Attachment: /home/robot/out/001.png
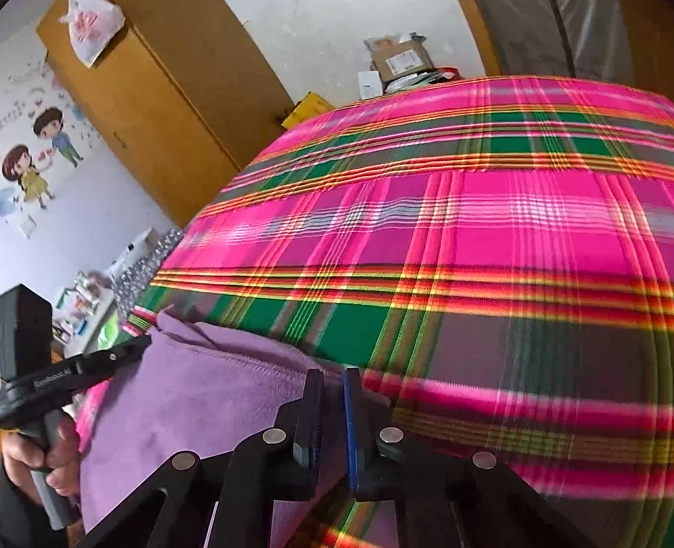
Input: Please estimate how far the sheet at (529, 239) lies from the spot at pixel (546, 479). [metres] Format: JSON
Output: {"answer_m": 0.126}
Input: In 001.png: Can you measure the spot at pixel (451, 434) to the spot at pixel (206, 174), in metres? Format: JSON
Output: {"answer_m": 1.316}
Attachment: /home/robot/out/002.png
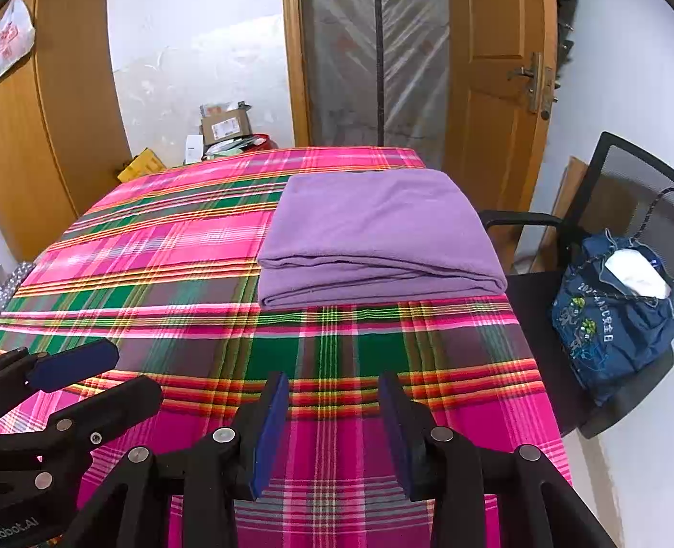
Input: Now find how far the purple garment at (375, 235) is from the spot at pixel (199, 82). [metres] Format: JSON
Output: {"answer_m": 1.439}
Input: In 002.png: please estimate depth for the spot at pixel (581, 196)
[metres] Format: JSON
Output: {"answer_m": 0.553}
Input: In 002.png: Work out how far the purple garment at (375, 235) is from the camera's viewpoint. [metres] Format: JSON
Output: {"answer_m": 0.250}
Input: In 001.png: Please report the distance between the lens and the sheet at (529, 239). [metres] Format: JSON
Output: {"answer_m": 0.144}
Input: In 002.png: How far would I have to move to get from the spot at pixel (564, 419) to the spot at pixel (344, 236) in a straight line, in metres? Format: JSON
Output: {"answer_m": 0.570}
